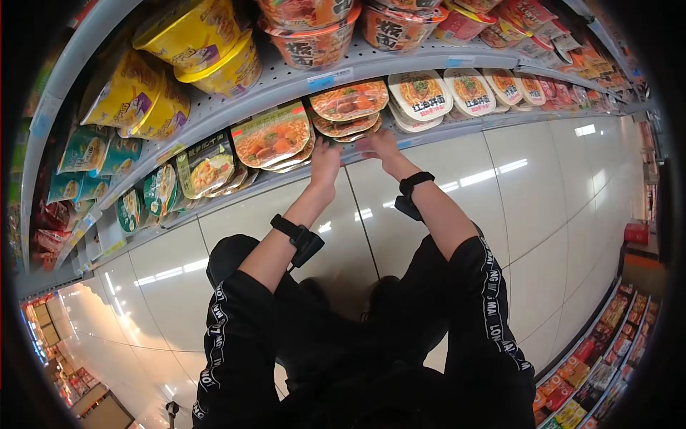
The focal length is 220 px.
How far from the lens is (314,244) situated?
0.39 metres

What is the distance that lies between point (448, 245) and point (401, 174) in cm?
16.4

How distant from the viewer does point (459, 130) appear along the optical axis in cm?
60.9

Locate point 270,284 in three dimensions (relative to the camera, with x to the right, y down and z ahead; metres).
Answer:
(-0.110, 0.111, 0.322)

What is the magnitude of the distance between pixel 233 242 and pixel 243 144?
18.9cm

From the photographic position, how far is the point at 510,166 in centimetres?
347.5

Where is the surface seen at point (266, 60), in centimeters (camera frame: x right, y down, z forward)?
(-13.1, -27.2, 30.2)

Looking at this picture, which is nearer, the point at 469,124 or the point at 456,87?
the point at 456,87

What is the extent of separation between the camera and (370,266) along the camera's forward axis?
76.1 cm

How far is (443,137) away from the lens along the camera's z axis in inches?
24.55

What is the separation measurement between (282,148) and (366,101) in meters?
0.18

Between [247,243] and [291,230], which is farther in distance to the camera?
[247,243]

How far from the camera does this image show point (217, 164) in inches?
15.10

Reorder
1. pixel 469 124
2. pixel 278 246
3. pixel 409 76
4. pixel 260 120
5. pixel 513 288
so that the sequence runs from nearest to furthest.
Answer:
pixel 278 246 < pixel 260 120 < pixel 409 76 < pixel 469 124 < pixel 513 288

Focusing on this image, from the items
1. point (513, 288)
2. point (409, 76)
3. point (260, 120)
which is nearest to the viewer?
point (260, 120)

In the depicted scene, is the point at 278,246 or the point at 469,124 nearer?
the point at 278,246

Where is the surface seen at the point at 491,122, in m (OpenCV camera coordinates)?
(0.539, -0.329, 0.594)

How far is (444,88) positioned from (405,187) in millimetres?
290

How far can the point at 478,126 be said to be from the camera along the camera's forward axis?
0.60 meters

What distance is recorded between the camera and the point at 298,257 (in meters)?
0.38

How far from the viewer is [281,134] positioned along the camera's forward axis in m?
0.38

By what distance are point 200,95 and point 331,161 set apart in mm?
290

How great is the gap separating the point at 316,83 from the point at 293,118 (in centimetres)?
8.7
